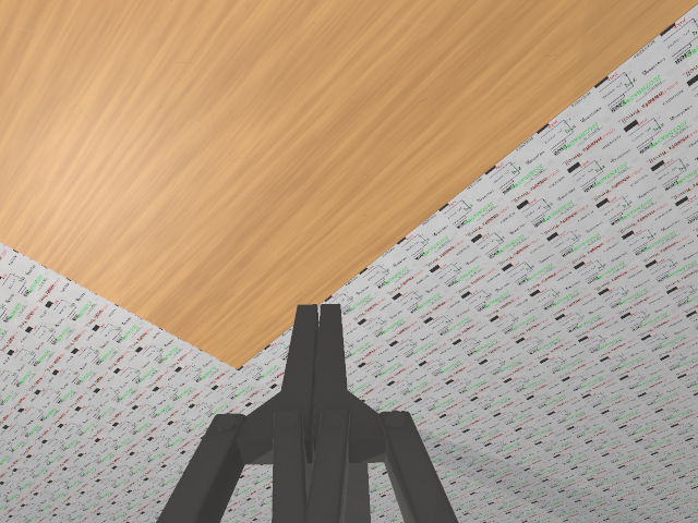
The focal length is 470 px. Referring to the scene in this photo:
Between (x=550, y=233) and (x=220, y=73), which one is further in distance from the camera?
(x=550, y=233)

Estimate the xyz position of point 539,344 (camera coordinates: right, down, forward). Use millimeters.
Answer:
(654, 287, 1608)

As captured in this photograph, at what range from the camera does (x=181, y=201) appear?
1.635ft

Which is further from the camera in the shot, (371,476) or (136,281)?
(371,476)

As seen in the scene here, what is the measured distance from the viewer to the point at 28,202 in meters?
0.50

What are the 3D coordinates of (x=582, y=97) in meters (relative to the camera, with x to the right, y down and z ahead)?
(0.542, -0.381, 1.086)

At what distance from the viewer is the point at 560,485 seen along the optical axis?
2.22 meters

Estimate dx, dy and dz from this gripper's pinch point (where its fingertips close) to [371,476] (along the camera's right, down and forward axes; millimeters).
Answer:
(111, 965, 1985)

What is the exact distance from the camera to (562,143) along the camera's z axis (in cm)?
115.4

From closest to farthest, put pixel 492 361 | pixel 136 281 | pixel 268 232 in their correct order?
pixel 268 232 < pixel 136 281 < pixel 492 361

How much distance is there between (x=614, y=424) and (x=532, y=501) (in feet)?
2.25

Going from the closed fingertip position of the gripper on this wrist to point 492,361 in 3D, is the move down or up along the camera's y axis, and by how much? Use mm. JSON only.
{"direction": "down", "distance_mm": 335}

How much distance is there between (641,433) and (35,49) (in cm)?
234.0

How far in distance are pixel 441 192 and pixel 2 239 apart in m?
0.49

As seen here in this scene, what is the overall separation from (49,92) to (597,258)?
4.571 ft

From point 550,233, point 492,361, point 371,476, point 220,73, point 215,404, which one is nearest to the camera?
point 220,73

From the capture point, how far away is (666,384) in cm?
175.8

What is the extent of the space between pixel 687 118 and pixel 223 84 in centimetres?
117.3

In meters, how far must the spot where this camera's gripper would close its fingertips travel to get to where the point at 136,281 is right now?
0.48

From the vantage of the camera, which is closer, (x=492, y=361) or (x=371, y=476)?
(x=492, y=361)

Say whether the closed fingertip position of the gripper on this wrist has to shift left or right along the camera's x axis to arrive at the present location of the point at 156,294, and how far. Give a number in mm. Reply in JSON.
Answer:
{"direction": "left", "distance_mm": 229}

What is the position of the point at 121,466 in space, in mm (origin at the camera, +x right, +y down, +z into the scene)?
(-991, 896, 2040)

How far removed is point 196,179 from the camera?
0.48m

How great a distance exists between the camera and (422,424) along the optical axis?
6.194ft

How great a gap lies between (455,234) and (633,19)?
3.051 ft

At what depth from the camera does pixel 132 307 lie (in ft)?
1.94

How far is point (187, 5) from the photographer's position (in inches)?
15.19
